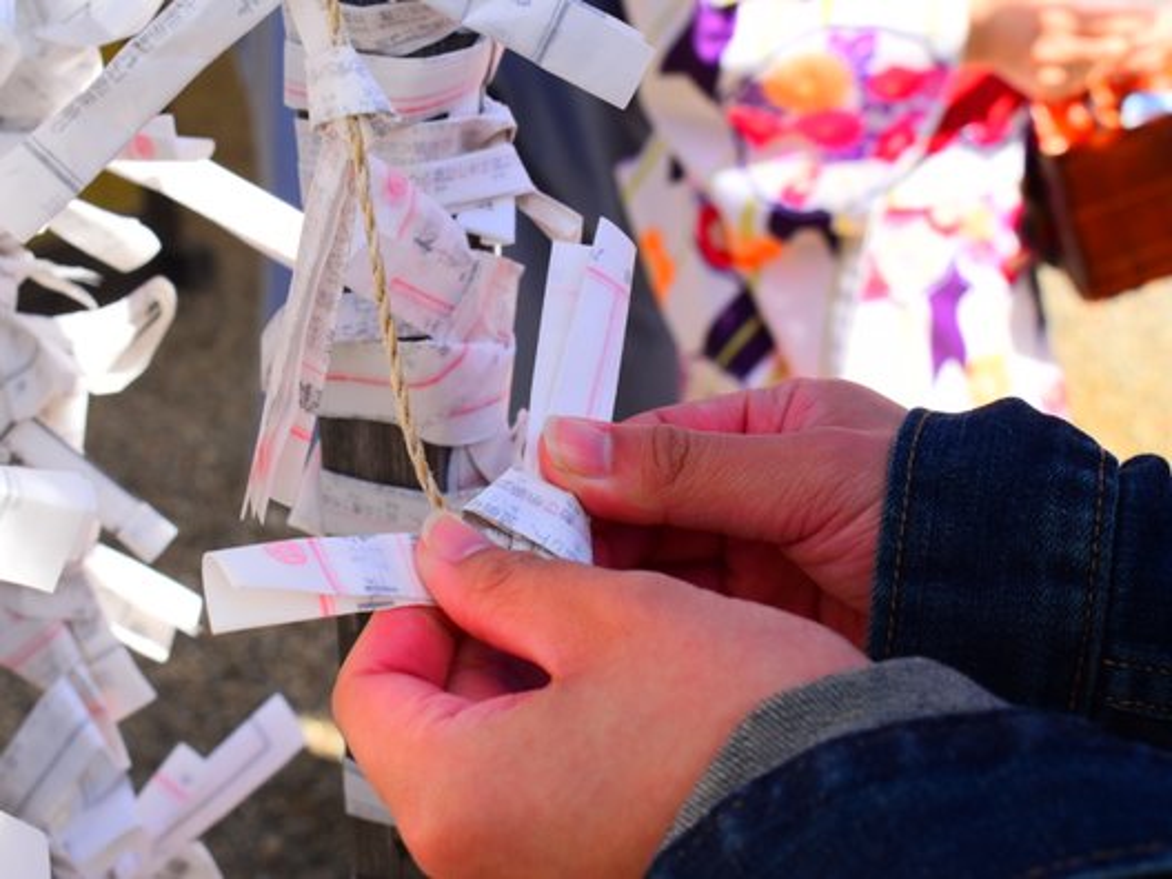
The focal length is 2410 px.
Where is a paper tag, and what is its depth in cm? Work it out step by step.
Location: (302, 334)
Endpoints: (263, 516), (342, 143)
Size in pixels = sqrt((342 - 263)^2 + (516 - 143)^2) = 381 px
True size ≈ 11.2 cm
Distance = focal length * true size / size in pixels = 2410 * 11.2 / 381 = 70.8 cm
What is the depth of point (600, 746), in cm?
62.5
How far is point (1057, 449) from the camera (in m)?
0.729
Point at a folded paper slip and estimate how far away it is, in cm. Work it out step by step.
Location: (309, 580)
Endpoints: (205, 591), (413, 569)
Size in pixels = sqrt((413 - 205)^2 + (591 - 569)^2) = 209 px
True size ≈ 5.9 cm
Distance = focal length * true size / size in pixels = 2410 * 5.9 / 209 = 68.0 cm
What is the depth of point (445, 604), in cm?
68.0
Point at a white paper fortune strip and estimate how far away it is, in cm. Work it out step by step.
Location: (498, 507)
Endpoints: (214, 631), (631, 271)
Size in pixels = sqrt((631 - 214)^2 + (631 - 271)^2) = 551 px
True size ≈ 16.1 cm
Distance = focal length * true size / size in pixels = 2410 * 16.1 / 551 = 70.4 cm
